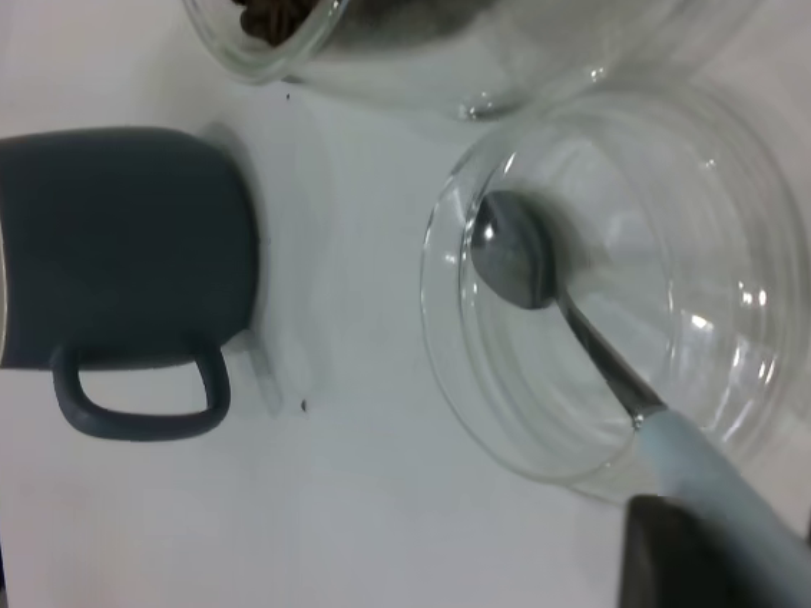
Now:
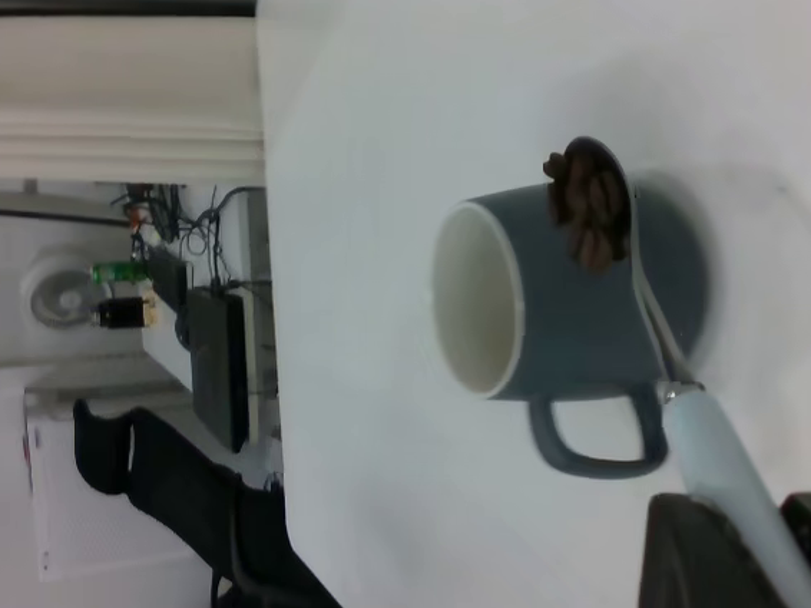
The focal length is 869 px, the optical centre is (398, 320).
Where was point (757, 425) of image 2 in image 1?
[305, 363]
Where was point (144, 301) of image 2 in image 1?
out of view
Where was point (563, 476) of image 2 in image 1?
[192, 492]
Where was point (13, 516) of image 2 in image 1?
out of view
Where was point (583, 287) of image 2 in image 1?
[86, 223]
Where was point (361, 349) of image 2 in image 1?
[46, 425]
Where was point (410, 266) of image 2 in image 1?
hidden
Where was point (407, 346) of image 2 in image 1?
hidden
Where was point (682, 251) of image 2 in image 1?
[216, 195]
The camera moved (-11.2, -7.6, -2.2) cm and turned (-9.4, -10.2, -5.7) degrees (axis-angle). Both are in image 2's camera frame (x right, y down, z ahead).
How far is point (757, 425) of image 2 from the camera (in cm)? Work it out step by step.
In image 1: (305, 363)
Lens distortion: small
Without the rotation = (305, 363) rotated by (9.4, 10.2, 5.7) degrees = (463, 218)
Parallax in x = 463 − 757 = -294 px
Pixels from centre = 463 − 398 = 65 px
Depth = (focal length × move right − pixels from centre × move ahead) ÷ parallax = (869 × (-11.2) − 65 × (-2.2)) ÷ (-294) = (-9732.8 − (-143)) ÷ (-294) = -9589.8 ÷ (-294) = 32.6 cm
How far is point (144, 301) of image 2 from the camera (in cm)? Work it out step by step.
In image 1: out of view, so can't triangulate
Estimated depth ≈ 240.7 cm
